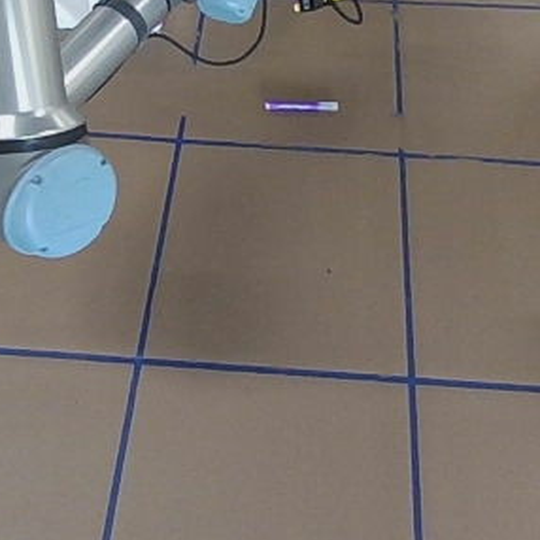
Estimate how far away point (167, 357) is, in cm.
102.9
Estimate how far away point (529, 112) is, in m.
1.299
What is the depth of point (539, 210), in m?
1.179
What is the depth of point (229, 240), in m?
1.142
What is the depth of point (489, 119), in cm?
129.3
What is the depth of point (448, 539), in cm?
89.2
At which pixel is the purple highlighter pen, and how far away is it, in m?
(274, 104), 1.297 m
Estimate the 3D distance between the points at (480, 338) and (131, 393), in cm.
52.1
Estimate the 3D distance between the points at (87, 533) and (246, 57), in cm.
85.6
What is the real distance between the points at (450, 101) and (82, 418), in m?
0.837
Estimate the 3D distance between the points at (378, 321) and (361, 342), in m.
0.044
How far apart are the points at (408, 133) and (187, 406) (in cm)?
61.4
